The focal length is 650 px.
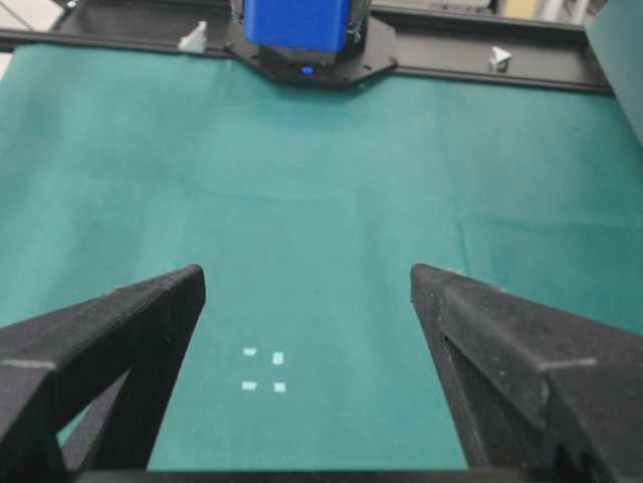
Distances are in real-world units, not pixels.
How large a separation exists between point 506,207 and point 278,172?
0.206m

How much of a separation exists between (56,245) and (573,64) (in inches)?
23.99

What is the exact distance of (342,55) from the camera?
69.2 centimetres

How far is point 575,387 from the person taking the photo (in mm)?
81

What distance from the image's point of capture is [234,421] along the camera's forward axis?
0.405m

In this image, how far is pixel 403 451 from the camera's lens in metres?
0.401

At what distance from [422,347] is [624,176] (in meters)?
0.314

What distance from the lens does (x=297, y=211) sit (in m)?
0.550

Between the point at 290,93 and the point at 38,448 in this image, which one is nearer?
the point at 38,448

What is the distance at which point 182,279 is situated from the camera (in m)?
0.139

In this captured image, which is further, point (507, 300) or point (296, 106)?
point (296, 106)

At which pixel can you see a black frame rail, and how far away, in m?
(482, 70), 0.739 m

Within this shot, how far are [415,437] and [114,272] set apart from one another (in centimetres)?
24.6

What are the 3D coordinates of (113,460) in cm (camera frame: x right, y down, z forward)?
(-3.6, 3.7, 11.5)

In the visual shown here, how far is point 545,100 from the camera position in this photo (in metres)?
0.715

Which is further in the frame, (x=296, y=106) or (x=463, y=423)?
(x=296, y=106)

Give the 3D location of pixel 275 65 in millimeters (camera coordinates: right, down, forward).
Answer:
(-42, -193, 683)

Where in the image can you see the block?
(296, 20)

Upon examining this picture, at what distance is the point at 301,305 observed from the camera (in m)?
0.477
